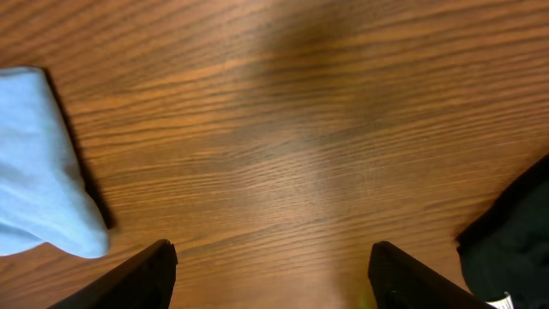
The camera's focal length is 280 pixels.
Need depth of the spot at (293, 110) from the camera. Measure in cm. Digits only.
22.0
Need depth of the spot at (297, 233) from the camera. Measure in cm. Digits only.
28.3
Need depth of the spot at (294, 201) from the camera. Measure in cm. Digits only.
26.4
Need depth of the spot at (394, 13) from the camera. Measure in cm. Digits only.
18.2
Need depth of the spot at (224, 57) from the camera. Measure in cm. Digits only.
20.4
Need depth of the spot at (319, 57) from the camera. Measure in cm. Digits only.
19.9
